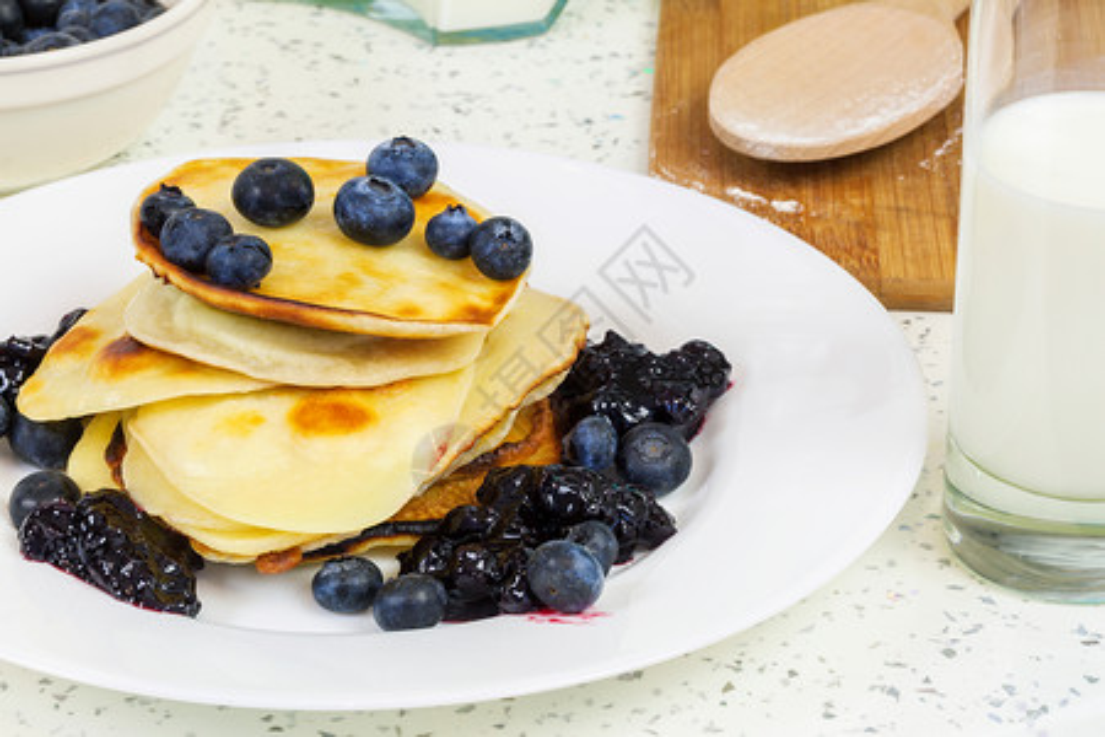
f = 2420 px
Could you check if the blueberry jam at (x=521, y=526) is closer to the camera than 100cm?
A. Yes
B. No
A
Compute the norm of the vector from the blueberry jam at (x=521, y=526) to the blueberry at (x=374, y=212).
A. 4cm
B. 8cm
B
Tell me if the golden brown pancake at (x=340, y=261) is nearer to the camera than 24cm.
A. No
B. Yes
A
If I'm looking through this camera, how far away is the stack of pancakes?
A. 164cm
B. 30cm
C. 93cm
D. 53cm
D
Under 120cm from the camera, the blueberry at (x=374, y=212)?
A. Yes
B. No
A
